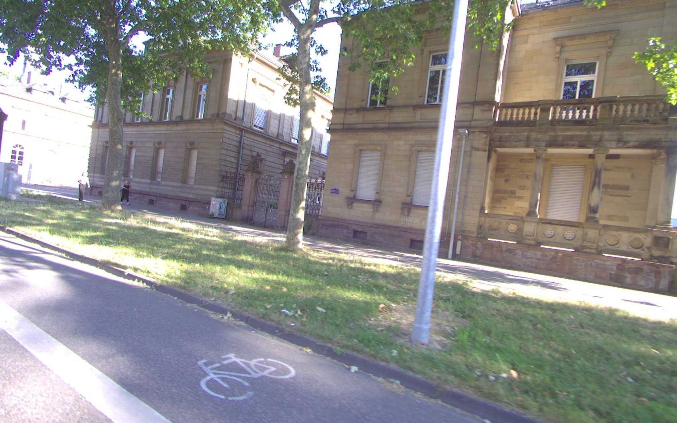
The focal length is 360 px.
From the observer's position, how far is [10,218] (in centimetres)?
1109

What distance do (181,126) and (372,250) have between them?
15.8 meters

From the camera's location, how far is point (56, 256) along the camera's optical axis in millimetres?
7400

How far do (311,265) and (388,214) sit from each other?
22.4ft

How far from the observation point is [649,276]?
32.9 feet

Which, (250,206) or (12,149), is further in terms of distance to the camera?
(12,149)

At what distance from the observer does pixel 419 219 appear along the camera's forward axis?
13.8m

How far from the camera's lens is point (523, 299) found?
22.5 ft

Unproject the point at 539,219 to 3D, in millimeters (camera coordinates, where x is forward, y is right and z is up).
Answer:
(11610, 6589, -253)

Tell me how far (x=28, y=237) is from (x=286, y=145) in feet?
56.2

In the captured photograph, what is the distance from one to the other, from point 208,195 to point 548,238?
17009mm

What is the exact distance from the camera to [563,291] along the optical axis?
27.8ft

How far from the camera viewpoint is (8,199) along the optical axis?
642 inches

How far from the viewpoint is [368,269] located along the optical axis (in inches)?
321

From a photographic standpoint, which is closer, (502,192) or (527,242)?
(527,242)

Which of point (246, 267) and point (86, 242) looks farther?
point (86, 242)

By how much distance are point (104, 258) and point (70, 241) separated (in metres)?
2.15

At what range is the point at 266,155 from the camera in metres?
23.2

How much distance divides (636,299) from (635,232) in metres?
2.88

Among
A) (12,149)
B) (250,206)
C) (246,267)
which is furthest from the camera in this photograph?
(12,149)

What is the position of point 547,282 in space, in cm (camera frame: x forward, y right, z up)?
(965, 573, -189)

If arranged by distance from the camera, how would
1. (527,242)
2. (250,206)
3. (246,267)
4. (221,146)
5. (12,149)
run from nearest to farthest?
(246,267) → (527,242) → (250,206) → (221,146) → (12,149)

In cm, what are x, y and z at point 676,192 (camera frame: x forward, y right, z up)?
(997, 955, 51)
